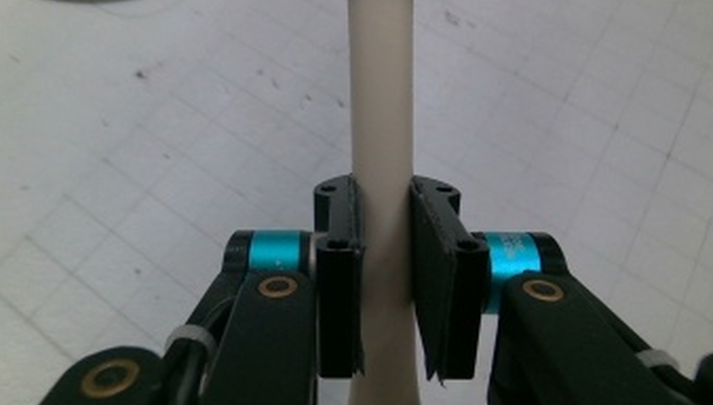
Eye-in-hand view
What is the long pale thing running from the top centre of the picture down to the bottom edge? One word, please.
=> Rod
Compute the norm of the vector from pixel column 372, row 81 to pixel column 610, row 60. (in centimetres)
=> 17.7 centimeters
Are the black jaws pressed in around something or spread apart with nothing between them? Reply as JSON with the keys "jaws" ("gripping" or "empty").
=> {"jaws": "gripping"}
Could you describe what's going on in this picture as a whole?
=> A black two-jawed gripper with bright teal cylindrical parts is closed around a smooth, cream-coloured rod. Behind it is a pale, scuffed surface marked with a faint grid of lines.
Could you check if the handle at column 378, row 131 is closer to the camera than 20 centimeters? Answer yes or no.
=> Yes
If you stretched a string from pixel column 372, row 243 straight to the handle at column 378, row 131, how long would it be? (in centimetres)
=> 2.5 centimeters
